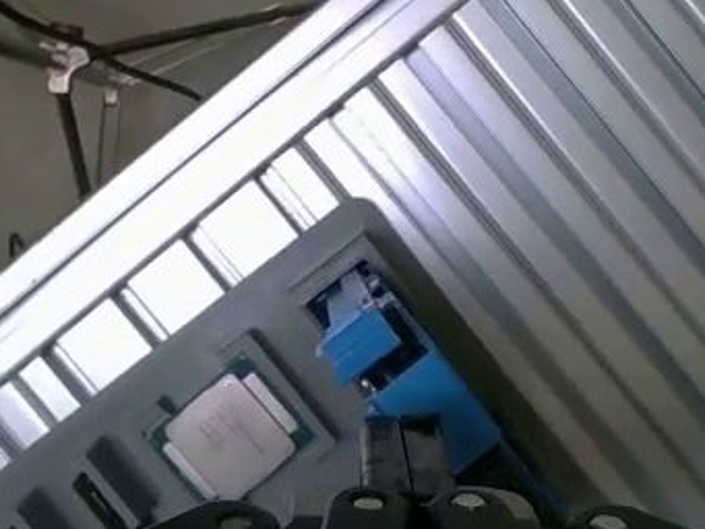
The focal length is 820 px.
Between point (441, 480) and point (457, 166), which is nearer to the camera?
point (441, 480)

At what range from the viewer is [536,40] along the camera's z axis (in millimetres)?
342

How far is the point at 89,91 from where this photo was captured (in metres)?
1.13

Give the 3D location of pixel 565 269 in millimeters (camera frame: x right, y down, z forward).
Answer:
(89, 2, 347)

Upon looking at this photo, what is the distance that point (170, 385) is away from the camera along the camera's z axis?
0.34 m

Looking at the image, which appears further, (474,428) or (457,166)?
(457,166)

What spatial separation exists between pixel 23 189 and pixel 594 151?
1012 millimetres

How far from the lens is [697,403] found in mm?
352

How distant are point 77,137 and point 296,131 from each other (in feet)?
2.77

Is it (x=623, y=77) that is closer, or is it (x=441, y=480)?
(x=441, y=480)

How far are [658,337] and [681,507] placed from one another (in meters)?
0.07

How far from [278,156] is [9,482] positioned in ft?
0.58

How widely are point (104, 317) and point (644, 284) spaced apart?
0.748ft

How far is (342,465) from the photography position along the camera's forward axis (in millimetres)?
345

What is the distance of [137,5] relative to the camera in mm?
1152

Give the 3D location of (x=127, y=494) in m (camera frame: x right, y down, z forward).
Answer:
(-0.092, 0.093, 0.338)

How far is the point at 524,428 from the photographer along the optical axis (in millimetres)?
351

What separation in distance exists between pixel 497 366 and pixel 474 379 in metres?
0.01

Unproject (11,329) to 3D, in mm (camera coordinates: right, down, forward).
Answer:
(-145, 28, 347)

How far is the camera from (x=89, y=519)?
13.22 inches

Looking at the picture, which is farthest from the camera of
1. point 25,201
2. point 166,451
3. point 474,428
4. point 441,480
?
point 25,201

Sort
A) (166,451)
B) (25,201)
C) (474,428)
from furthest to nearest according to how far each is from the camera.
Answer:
1. (25,201)
2. (166,451)
3. (474,428)

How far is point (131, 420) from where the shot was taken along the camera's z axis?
0.34 metres
